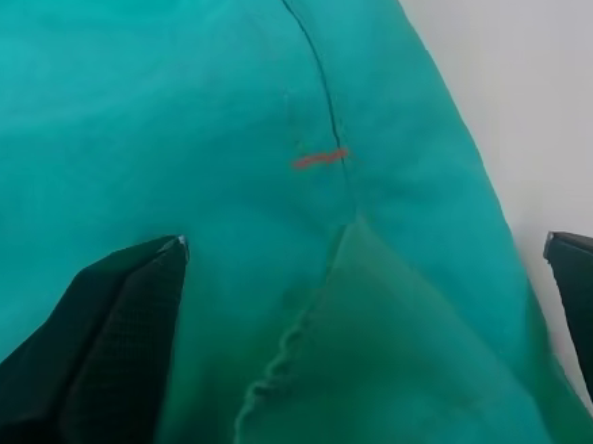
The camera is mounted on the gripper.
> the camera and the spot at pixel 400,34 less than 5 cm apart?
No
